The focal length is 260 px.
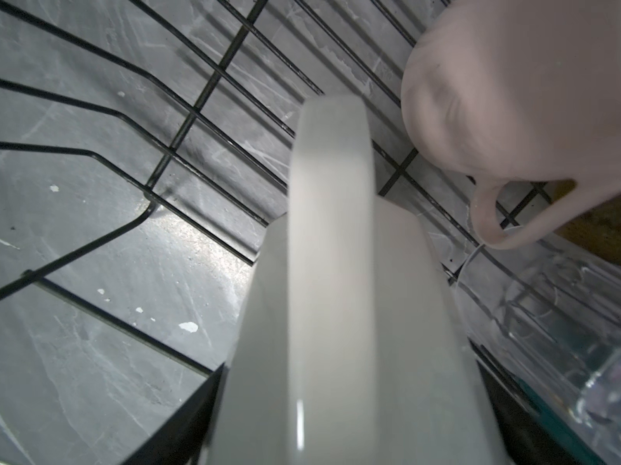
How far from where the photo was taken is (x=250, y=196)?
18.5 cm

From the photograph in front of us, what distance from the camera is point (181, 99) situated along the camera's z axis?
6.56 inches

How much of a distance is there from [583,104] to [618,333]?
8.8 centimetres

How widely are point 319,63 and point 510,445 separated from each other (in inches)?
7.12

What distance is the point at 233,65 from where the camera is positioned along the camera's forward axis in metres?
0.16

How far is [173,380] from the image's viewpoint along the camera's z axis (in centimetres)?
23.3

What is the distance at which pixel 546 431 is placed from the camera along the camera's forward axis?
2.23 inches

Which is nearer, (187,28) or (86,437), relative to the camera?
(187,28)

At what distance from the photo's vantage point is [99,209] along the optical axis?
192 mm

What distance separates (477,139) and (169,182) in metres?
0.18

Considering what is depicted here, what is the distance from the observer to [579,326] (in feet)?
0.31

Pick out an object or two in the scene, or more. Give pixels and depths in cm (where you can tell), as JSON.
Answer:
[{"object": "clear glass", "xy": [562, 322]}, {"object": "pale pink mug", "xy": [522, 80], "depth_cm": 6.1}]

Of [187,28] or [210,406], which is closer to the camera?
[210,406]

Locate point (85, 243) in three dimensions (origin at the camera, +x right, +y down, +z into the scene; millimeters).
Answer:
(-149, 6, 200)

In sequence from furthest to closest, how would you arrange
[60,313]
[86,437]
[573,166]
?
[86,437], [60,313], [573,166]

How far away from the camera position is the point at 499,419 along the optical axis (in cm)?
6.2

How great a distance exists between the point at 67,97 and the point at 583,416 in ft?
0.97

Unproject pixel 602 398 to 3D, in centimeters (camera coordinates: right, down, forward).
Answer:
(11.1, 6.0, 8.6)
